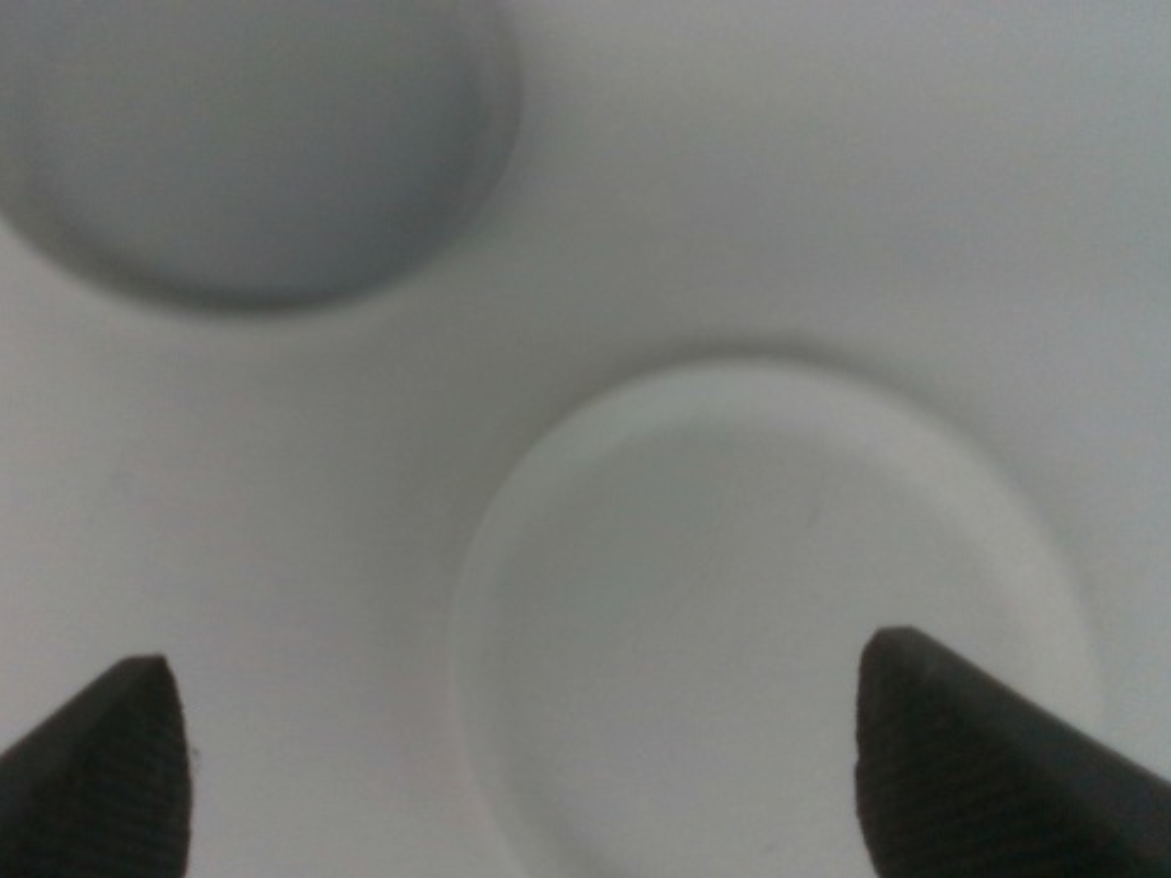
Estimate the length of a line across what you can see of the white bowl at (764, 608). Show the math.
Real size ≈ 19.8 cm
Opposite edges: (459, 618), (1084, 618)
Size in pixels = 1084 - 459 = 625 px
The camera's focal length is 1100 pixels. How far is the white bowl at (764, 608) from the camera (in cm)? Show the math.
Depth = focal length × real size / size in pixels = 1100 × 19.8 / 625 = 34.8 cm
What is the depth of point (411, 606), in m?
0.339
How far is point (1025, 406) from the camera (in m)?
0.377
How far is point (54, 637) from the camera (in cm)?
32.8
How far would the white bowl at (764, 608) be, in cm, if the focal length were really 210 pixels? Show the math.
Depth = focal length × real size / size in pixels = 210 × 19.8 / 625 = 6.7 cm
